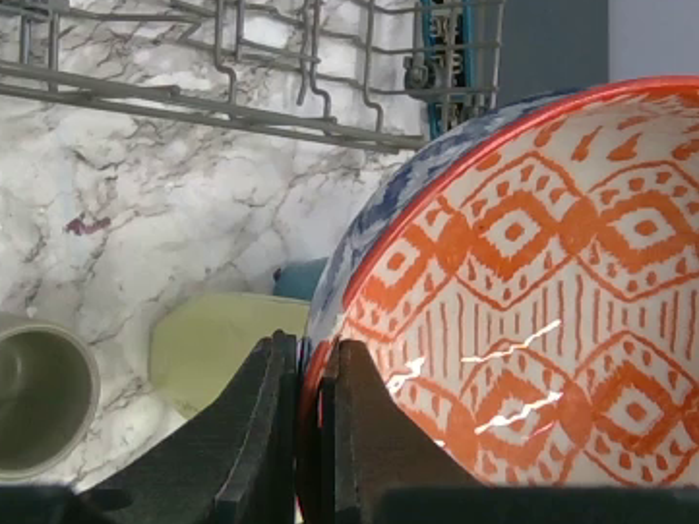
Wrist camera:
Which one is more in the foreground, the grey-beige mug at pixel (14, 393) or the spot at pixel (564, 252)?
spot at pixel (564, 252)
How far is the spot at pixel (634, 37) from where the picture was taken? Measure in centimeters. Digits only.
79.1
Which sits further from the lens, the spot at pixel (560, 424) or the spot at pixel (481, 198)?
spot at pixel (560, 424)
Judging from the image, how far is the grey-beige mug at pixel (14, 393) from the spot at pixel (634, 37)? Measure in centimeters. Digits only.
69.9
